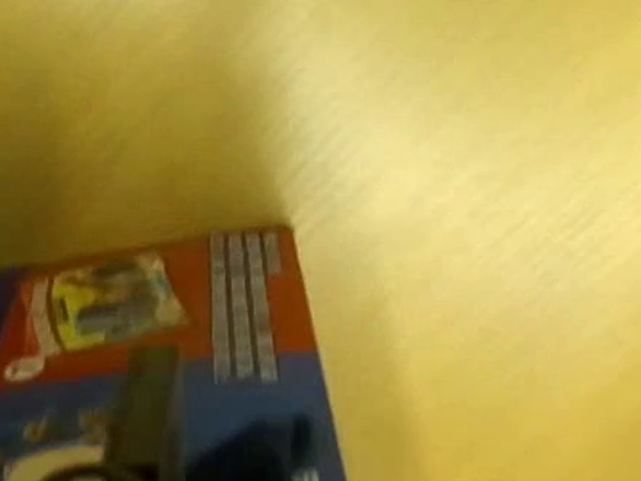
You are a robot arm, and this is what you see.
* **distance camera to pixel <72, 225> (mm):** 454
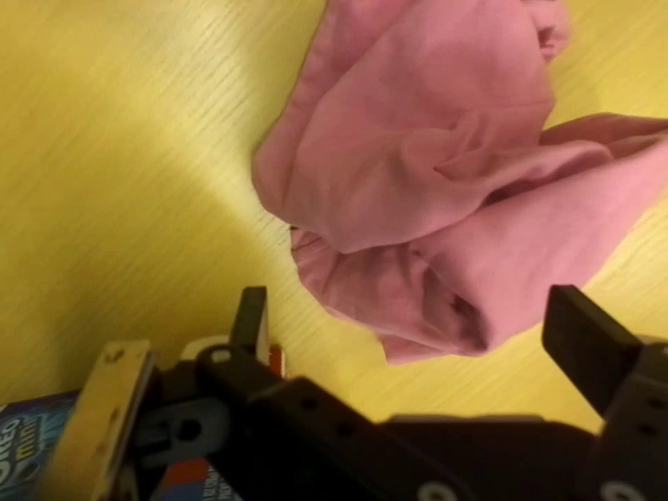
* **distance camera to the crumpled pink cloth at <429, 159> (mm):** 219
